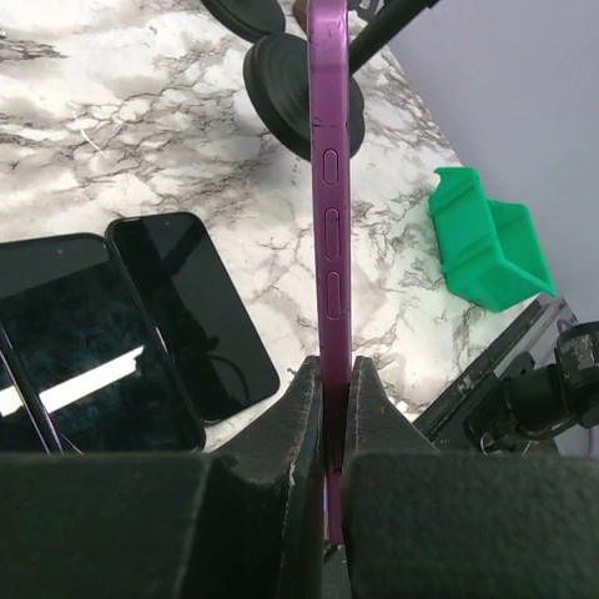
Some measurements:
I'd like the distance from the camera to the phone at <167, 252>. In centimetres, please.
Around 33 centimetres.
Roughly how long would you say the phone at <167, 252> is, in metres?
Around 0.15 metres.
